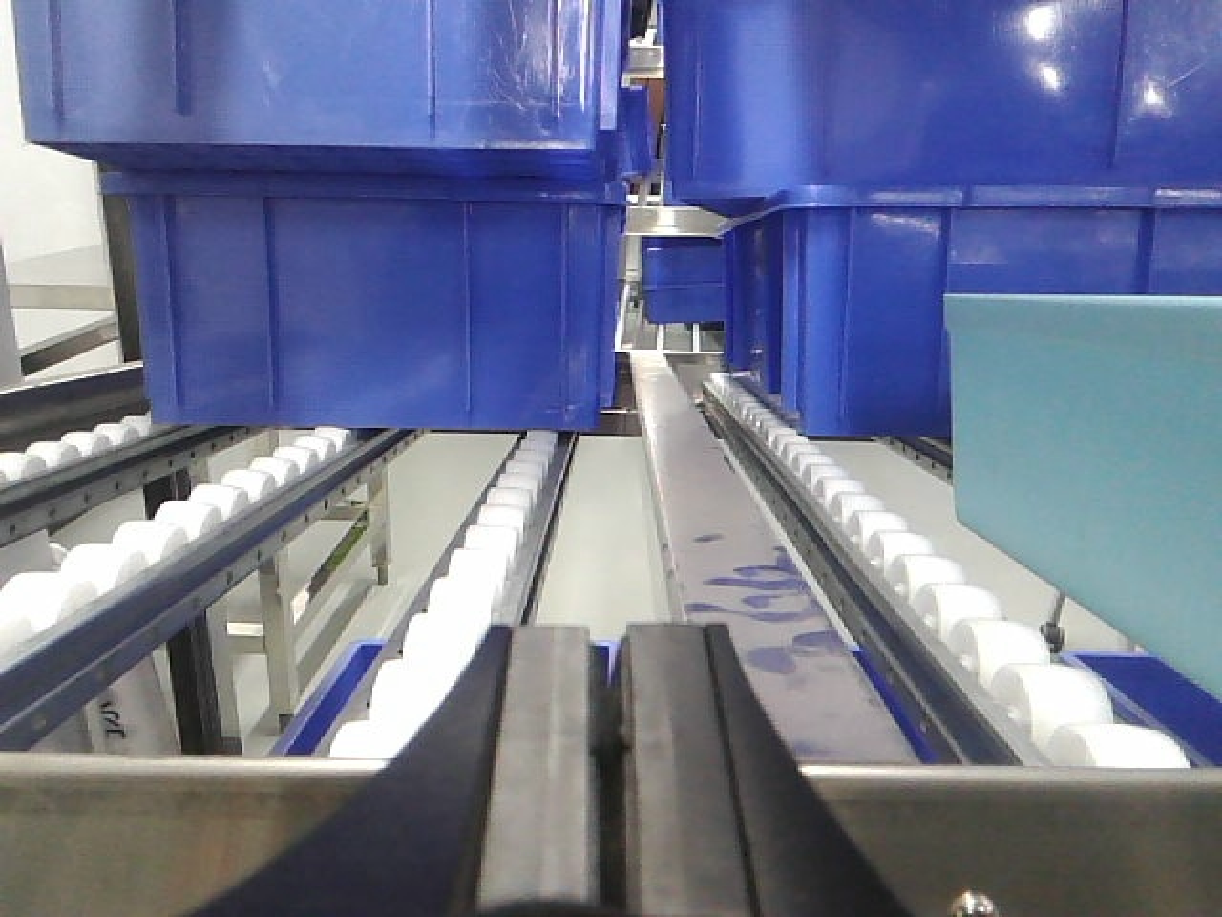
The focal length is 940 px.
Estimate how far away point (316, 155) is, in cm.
57.8
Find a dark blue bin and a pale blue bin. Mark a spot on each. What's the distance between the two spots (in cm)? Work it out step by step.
Dark blue bin: at (350, 300), depth ≈ 65.0 cm
Pale blue bin: at (1089, 396), depth ≈ 32.0 cm
Offset across the image ≈ 34.1 cm
Depth offset = 65.0 − 32.0 = 33.0 cm
Straight-line distance = √(offset across the image² + depth offset²) = √(34.1² + 33.0²) = 47.5 cm
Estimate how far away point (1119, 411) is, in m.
0.302
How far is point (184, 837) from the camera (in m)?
0.163
